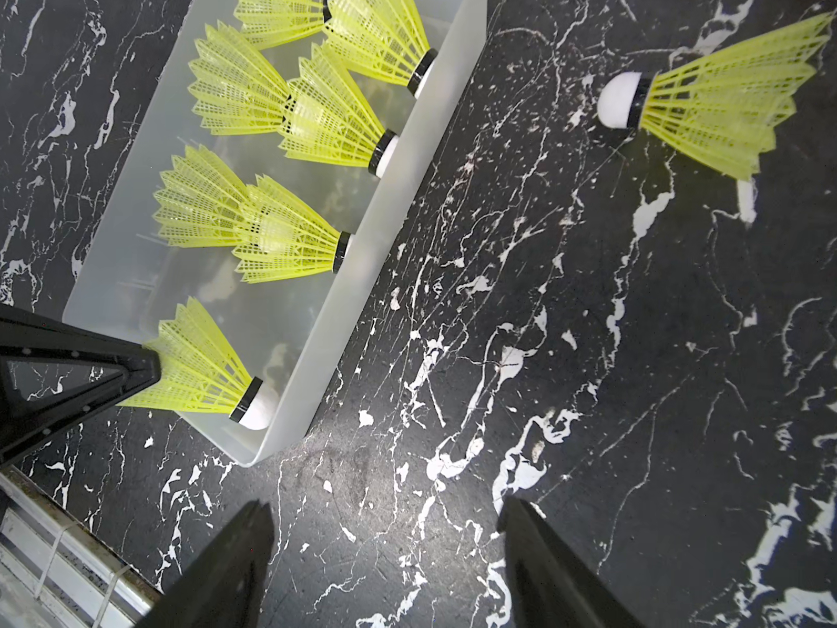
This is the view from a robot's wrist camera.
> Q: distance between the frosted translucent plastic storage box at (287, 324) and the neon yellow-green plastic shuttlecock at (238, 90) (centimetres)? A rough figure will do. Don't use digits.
fourteen centimetres
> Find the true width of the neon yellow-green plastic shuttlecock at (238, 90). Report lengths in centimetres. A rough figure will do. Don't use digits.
five centimetres
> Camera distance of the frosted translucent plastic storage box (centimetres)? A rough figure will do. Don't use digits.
twenty-five centimetres
